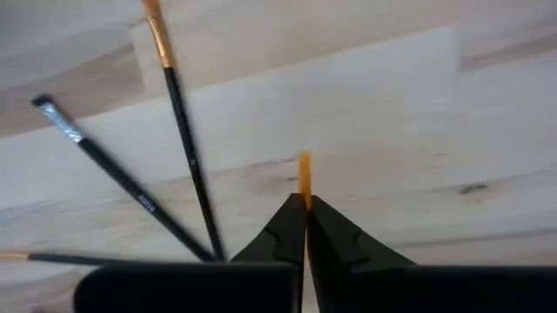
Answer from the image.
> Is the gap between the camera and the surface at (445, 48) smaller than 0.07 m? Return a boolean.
false
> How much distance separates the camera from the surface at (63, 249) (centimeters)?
Its depth is about 18.9 cm.
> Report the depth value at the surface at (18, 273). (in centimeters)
Around 20.1 cm.
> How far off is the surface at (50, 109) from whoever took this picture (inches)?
I'd say 6.6 in.
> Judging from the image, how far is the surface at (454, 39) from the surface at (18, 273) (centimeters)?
About 30.5 cm.
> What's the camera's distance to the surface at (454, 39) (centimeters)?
11.9 cm or so.
